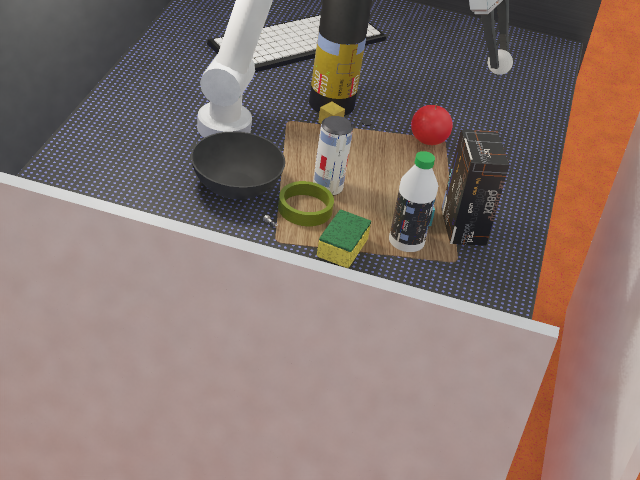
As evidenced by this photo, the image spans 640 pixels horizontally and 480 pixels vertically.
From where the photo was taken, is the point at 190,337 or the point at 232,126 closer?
the point at 190,337

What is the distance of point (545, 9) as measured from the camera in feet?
7.723

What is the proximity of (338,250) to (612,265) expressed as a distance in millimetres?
776

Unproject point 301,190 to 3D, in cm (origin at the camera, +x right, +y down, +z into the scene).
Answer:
(-3.1, -8.4, 182.3)

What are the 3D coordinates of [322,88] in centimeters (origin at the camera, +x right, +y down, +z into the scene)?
(0.5, -28.1, 199.8)

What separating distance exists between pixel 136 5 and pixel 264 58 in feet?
0.885

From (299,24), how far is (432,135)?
46.8cm

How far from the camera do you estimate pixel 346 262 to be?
1.690 meters

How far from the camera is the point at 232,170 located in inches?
72.99

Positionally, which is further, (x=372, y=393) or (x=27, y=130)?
(x=27, y=130)

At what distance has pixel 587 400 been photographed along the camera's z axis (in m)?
2.039

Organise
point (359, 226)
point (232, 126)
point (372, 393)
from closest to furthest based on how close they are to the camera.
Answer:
1. point (372, 393)
2. point (359, 226)
3. point (232, 126)

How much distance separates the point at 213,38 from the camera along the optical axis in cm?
217.0

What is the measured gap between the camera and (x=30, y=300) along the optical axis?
1530 mm

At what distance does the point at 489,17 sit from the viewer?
5.410 feet

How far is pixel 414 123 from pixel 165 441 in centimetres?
73.6

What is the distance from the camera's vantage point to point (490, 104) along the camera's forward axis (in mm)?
2131
